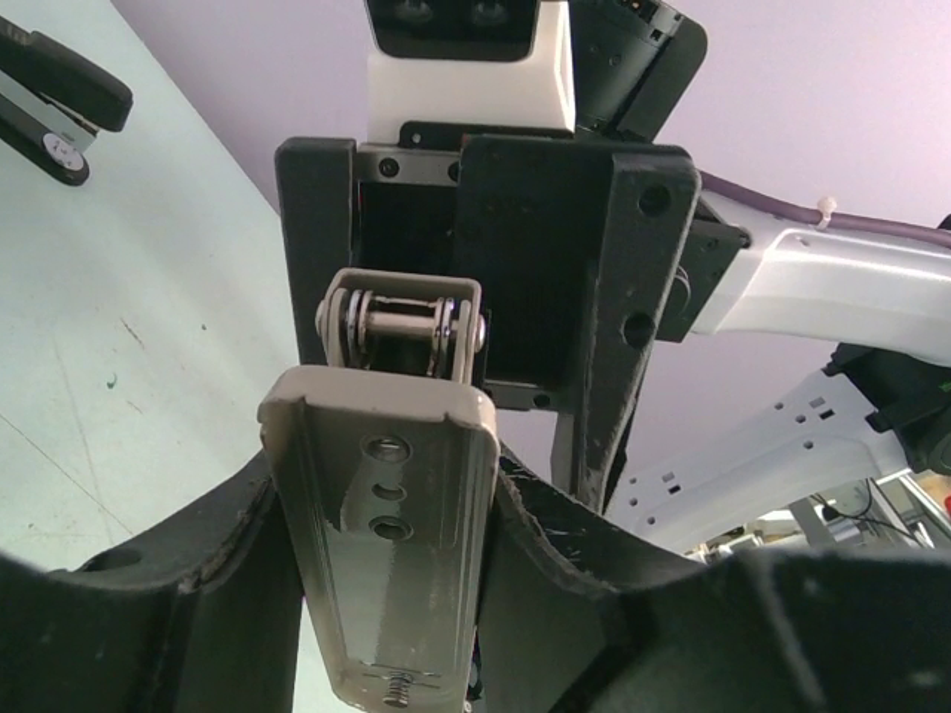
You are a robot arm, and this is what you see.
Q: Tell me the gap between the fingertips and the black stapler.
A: 362 mm
